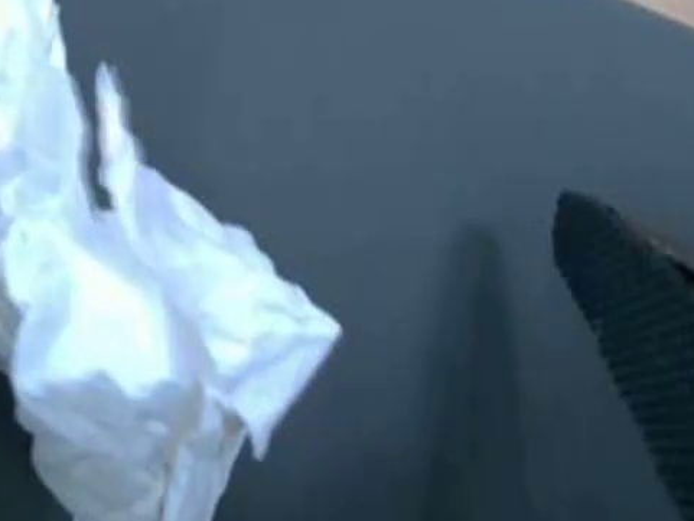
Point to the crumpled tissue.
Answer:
(111, 306)

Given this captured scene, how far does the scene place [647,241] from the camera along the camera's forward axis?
4.35 inches

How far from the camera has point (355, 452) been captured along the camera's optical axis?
0.12 m

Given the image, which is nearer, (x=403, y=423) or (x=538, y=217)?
(x=403, y=423)

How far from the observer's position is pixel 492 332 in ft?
0.46

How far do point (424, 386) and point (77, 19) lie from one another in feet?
0.29

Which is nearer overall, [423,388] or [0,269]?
[0,269]

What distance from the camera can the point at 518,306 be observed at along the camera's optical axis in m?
0.14

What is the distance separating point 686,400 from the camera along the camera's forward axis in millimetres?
102

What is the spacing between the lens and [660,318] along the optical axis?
0.11 metres

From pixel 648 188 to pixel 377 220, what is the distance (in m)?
0.07

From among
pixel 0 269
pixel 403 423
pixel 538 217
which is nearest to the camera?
pixel 0 269

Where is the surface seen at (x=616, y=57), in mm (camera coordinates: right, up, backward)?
(63, 37, -178)

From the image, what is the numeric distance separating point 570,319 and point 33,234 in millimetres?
102

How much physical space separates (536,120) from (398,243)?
0.04 metres

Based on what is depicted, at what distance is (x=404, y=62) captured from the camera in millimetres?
157

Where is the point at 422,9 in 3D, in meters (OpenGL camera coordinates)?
(0.017, 0.044, -0.165)

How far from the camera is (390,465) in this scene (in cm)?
12.4
